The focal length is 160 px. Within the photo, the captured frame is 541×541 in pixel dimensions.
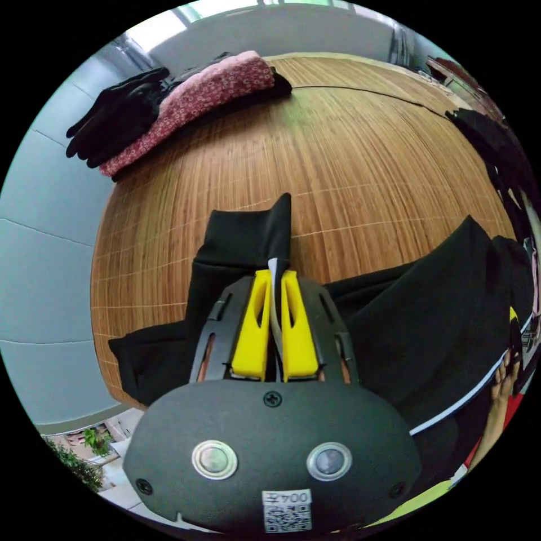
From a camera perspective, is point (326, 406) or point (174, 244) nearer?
point (326, 406)

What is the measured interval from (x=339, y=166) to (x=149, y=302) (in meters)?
0.457

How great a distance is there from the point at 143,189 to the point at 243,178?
1.118ft

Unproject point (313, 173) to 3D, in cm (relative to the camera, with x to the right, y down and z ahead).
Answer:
(7.1, -17.6, 23.7)

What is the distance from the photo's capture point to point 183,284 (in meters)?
0.258

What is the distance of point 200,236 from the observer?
0.265 m

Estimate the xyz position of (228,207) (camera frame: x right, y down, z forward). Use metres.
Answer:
(-0.077, -0.121, 0.261)

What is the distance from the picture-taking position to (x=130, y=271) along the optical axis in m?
0.298

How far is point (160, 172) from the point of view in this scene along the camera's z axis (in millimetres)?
332

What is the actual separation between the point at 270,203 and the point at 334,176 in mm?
122

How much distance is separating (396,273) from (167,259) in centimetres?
39.1

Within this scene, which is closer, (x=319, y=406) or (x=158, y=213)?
(x=319, y=406)

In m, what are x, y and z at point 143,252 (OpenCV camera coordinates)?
(-0.297, -0.055, 0.296)

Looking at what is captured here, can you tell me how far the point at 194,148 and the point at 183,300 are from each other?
395 millimetres

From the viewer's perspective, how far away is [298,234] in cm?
23.0

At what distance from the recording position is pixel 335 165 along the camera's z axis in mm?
231

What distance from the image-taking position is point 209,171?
28.6cm

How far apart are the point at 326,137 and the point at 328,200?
0.169 meters

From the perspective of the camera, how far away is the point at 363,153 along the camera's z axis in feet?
0.727

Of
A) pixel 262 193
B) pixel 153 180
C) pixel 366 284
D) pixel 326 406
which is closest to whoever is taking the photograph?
pixel 326 406

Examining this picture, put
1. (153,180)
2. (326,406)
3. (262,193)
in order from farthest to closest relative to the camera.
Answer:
(153,180) → (262,193) → (326,406)

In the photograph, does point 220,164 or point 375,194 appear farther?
point 220,164

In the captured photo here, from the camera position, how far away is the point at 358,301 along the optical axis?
0.182m
